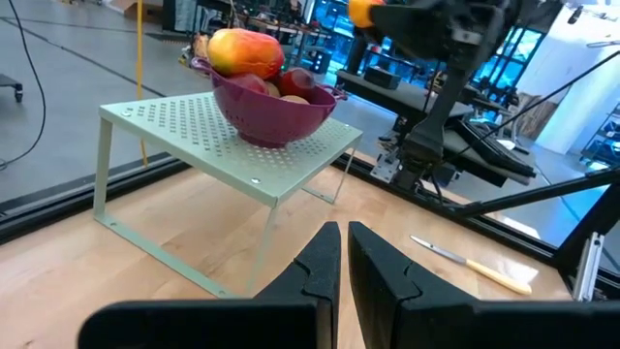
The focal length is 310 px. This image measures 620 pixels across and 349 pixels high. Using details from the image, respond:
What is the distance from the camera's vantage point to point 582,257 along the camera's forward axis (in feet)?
2.01

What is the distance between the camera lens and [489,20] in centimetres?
29.6

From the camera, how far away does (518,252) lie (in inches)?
26.39

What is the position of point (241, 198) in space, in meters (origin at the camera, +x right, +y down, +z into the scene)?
(-0.120, 0.035, 0.531)

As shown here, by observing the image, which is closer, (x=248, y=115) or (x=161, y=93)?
(x=248, y=115)

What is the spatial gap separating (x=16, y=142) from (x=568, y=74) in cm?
609.3

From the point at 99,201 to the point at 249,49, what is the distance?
265 mm

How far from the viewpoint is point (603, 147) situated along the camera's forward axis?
14.050 feet

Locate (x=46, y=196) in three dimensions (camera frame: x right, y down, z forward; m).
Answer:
(-1.360, 0.096, 1.587)

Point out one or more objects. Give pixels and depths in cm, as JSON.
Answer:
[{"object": "purple bowl", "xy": [274, 110], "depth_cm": 31.2}, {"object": "pale perforated stand", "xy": [174, 118], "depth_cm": 36.4}]

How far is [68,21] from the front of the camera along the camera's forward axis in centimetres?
431.4

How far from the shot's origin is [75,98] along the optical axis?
259.6cm

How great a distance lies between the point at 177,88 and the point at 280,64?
3.55 meters

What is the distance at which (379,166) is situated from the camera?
2.666ft

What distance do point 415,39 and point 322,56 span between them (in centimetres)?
484.5

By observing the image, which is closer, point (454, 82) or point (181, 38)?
point (454, 82)

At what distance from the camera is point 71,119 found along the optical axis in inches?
90.41

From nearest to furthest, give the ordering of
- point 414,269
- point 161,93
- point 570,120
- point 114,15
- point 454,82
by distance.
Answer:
1. point 414,269
2. point 454,82
3. point 161,93
4. point 570,120
5. point 114,15
